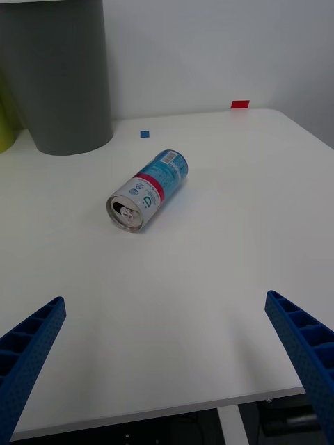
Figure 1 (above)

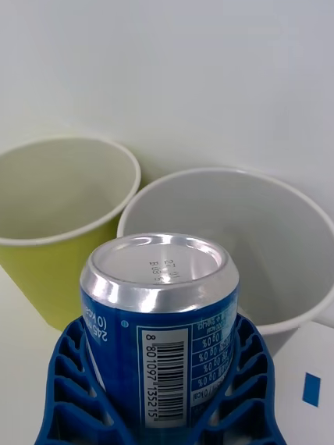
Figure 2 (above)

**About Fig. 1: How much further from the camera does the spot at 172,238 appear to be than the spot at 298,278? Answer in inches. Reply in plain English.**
I'd say 2.1in.

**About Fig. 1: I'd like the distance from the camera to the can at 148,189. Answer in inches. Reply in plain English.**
The camera is 12.9in from the can at 148,189.

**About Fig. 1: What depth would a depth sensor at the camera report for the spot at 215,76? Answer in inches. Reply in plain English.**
24.5in from the camera.

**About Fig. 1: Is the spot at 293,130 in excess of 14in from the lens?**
Yes.

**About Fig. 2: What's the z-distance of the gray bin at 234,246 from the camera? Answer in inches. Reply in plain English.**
16.1in from the camera.

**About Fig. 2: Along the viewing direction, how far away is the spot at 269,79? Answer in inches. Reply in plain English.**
Somewhere near 11.3in.

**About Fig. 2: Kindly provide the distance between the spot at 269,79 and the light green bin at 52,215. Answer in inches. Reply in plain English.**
Best guess: 13.0in.

